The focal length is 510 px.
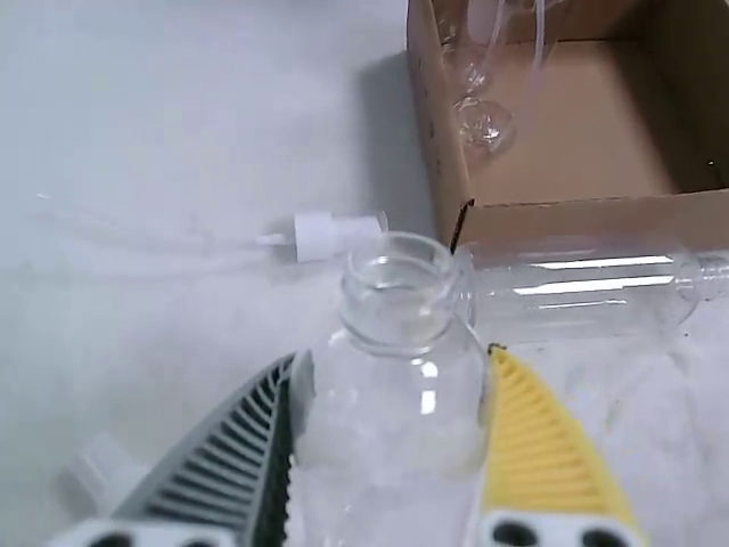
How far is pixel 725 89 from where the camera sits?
247 millimetres

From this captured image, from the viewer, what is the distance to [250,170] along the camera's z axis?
0.269 metres

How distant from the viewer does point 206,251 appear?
0.803 ft

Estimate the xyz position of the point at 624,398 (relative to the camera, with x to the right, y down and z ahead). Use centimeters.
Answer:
(10.8, 5.1, 21.5)

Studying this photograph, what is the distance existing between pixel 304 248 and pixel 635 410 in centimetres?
15.7

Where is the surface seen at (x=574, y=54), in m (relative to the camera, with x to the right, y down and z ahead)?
(0.125, -0.133, 0.309)

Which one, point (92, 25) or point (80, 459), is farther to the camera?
point (92, 25)

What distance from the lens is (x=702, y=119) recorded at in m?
0.264

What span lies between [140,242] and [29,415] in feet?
0.285

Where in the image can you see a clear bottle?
[393, 399]

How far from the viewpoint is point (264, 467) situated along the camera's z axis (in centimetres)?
9.1

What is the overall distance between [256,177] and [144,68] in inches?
4.32

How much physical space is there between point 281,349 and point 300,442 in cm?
11.5

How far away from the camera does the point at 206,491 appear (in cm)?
8.4

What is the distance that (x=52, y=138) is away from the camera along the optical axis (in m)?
0.277

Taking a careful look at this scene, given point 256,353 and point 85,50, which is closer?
point 256,353

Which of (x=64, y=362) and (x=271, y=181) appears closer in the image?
(x=64, y=362)

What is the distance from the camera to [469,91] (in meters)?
0.287
